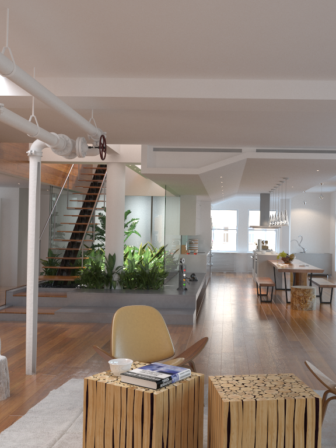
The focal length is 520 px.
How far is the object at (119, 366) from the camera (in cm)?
320.7
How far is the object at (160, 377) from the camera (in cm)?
311.8
